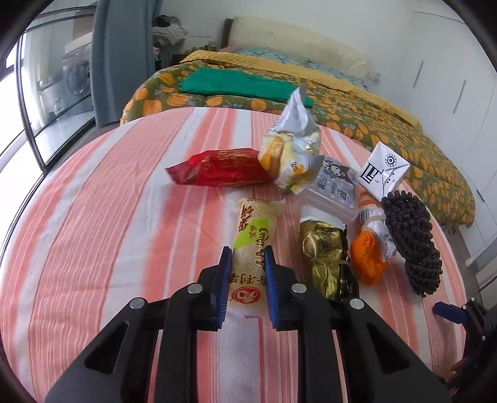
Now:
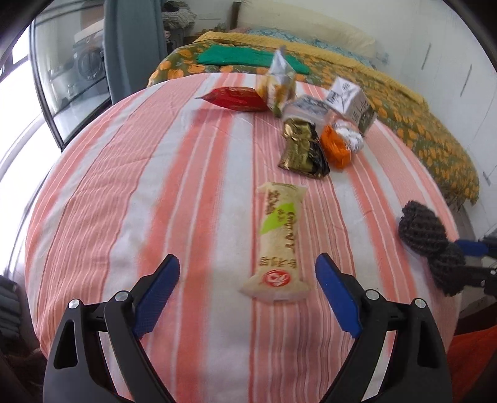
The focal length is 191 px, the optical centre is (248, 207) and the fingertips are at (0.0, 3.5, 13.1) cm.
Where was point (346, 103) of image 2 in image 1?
[389, 185]
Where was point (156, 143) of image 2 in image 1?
[113, 257]
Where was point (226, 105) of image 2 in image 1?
[212, 183]
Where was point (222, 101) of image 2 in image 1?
[207, 179]
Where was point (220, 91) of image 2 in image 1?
[203, 162]
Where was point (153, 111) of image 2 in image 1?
[111, 180]
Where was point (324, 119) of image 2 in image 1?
[355, 209]
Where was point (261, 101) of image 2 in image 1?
[265, 174]
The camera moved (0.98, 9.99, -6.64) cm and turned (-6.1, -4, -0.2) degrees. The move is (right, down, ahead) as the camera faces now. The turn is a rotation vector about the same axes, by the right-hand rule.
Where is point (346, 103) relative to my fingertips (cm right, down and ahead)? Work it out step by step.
Match in image 1: (389, 185)
Lens distortion: noticeable, but triangulation still works here
Without the rotation = (389, 185) rotated by (6.1, 4, 0.2) degrees = (414, 163)
Shift in x = 414 - 346 = 68 px
Pixels from centre = 414 - 248 = 166 px
Depth = (focal length * move right - pixels from centre * move ahead) / shift = (191 * 0.98 - 166 * (-6.64)) / 68 = (187.18 - (-1102.24)) / 68 = 1289.42 / 68 = 19.0 cm
Right of the camera ≈ 12.4 cm
Down from the camera ≈ -13.2 cm
Offset = (right, down, depth) - fingertips = (12.4, -13.2, 19.0) - (0.0, 3.5, 13.1) = (12.4, -16.7, 5.9) cm
If I closed now, would that point be between the fingertips? no
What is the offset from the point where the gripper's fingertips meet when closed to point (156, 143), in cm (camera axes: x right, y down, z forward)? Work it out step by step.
Match in image 1: (113, 257)
Lens distortion: too large to triangulate
Depth ≈ 19.4 cm
Right of the camera ≈ -10.6 cm
Down from the camera ≈ -7.4 cm
Offset = (right, down, depth) - fingertips = (-10.6, -7.4, 19.4) - (0.0, 3.5, 13.1) = (-10.6, -10.9, 6.3) cm
If I closed now, would that point be between the fingertips? no
